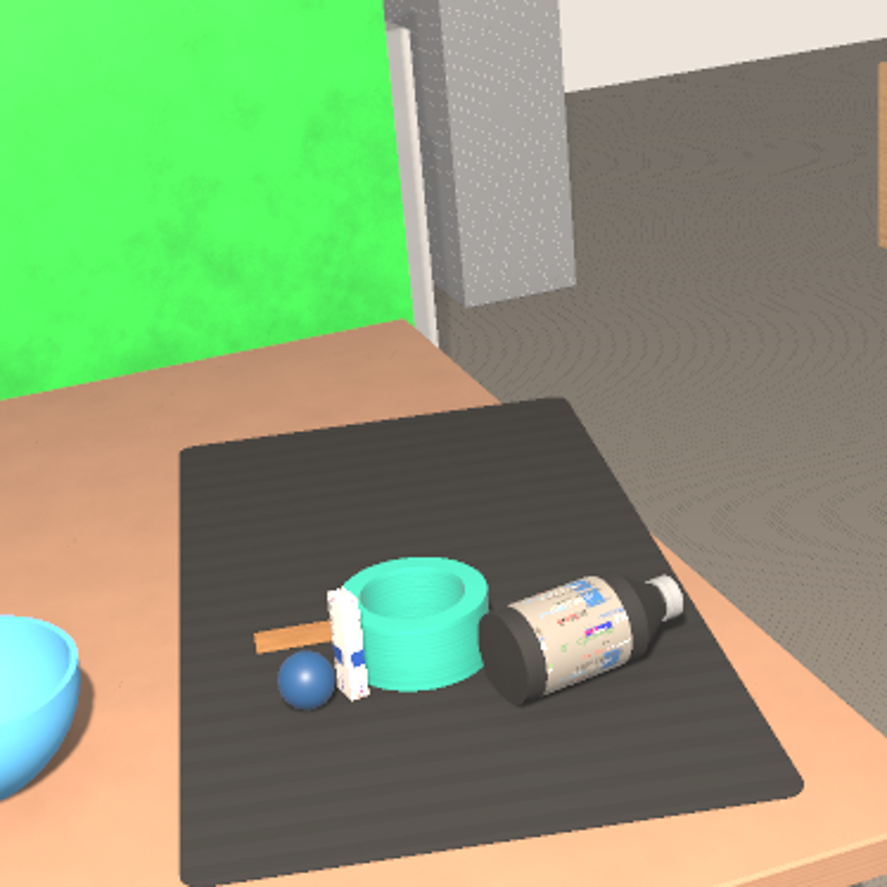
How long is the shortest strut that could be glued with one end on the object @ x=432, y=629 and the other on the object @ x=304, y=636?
1.1 cm
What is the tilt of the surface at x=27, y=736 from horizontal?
81 deg
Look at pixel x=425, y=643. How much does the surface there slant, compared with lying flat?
90 deg
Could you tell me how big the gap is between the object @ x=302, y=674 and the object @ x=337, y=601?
0.6 cm
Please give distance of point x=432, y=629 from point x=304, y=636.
12.7 cm
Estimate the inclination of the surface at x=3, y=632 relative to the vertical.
7 deg
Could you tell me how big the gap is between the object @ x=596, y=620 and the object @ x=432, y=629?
0.9 cm
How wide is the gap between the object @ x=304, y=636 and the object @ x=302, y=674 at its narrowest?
6.3 cm
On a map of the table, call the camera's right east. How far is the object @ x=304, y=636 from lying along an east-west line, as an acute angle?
12 deg
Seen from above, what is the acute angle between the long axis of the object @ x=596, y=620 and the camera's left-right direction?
30 deg
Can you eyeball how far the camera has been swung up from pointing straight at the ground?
66 deg
